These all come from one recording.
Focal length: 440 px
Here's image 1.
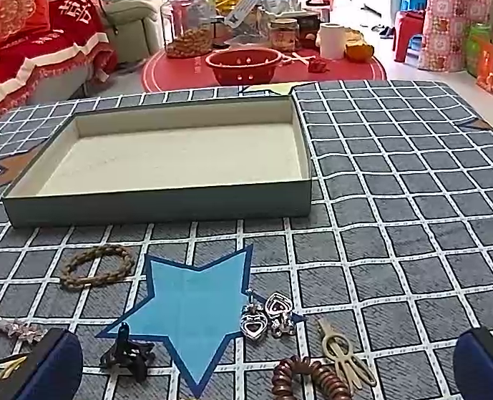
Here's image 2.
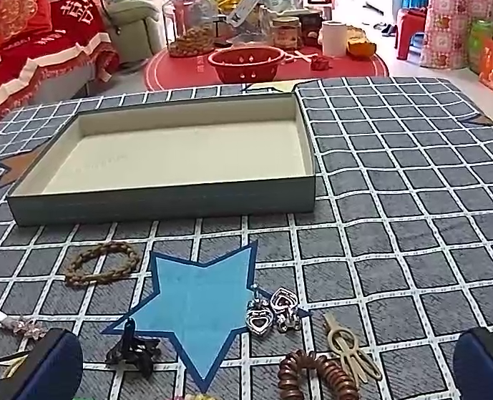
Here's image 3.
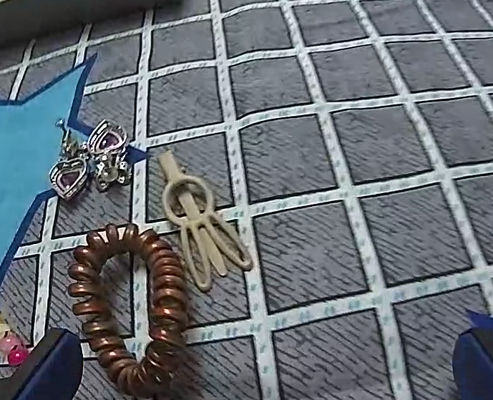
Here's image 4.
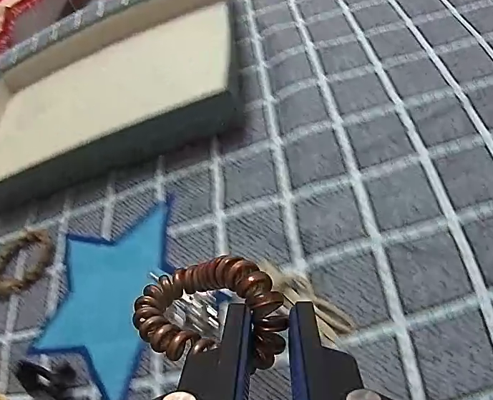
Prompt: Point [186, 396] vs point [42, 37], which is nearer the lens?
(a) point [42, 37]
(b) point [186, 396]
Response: b

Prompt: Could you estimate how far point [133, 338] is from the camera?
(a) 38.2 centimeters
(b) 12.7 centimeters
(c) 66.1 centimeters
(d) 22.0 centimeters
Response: d

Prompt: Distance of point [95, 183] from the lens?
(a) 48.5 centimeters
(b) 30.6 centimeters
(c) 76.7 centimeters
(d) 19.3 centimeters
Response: b

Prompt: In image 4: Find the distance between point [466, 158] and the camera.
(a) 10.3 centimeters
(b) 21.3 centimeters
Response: b

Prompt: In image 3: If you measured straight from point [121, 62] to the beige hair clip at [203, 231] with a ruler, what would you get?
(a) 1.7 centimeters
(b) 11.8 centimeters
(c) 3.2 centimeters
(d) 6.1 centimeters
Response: b

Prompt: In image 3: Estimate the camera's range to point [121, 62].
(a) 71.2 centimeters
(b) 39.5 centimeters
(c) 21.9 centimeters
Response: c

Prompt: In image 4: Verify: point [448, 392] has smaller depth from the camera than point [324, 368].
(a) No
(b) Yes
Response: a

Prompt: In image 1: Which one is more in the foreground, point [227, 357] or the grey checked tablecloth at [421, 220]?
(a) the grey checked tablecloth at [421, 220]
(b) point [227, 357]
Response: b

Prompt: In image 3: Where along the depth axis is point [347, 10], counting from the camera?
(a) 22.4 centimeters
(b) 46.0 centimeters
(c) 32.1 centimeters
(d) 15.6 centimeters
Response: a

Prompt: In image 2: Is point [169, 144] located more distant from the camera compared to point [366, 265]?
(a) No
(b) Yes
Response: b

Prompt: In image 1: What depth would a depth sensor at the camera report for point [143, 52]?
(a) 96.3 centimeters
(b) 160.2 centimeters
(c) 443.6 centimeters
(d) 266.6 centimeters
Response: d

